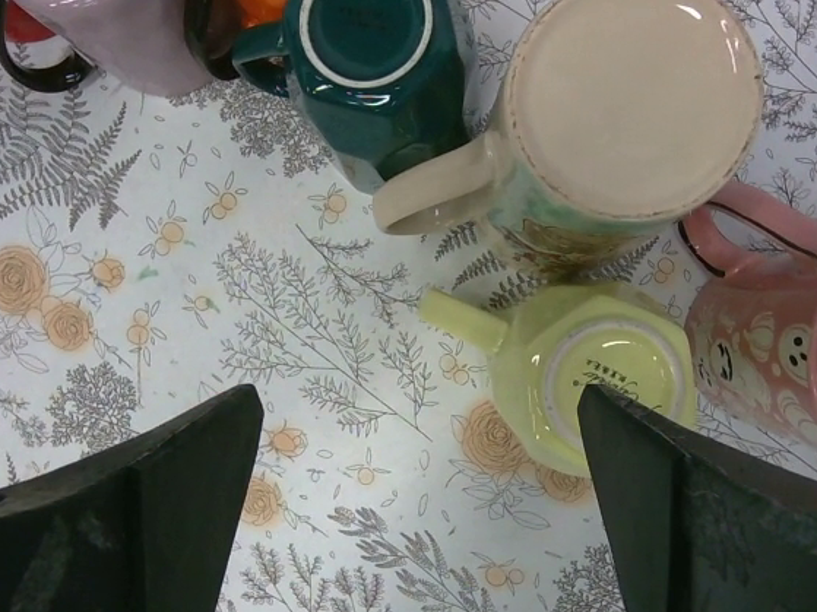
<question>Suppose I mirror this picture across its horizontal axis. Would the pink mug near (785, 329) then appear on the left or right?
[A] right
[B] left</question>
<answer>A</answer>
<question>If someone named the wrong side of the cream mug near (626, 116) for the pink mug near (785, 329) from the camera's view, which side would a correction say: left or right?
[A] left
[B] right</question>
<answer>B</answer>
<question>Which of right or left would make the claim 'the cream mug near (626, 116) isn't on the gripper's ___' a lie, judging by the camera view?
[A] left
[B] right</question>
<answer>B</answer>
